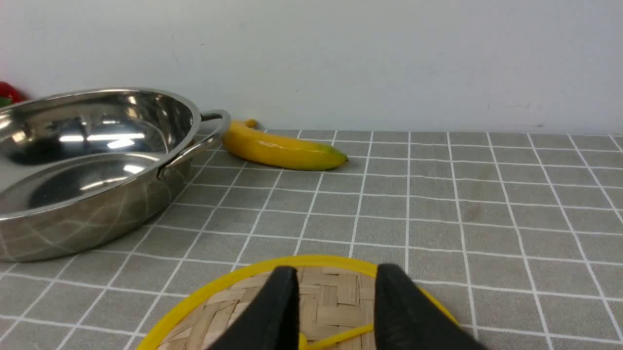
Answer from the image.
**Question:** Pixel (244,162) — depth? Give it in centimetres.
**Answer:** 52.1 cm

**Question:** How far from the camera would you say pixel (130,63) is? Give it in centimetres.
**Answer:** 57.3 cm

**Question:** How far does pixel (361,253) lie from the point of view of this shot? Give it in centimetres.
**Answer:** 37.2 cm

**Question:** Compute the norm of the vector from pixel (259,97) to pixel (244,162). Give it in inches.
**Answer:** 4.0 in

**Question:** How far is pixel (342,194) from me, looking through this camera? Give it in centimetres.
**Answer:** 45.0 cm

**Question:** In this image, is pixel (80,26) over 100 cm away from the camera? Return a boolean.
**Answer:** False

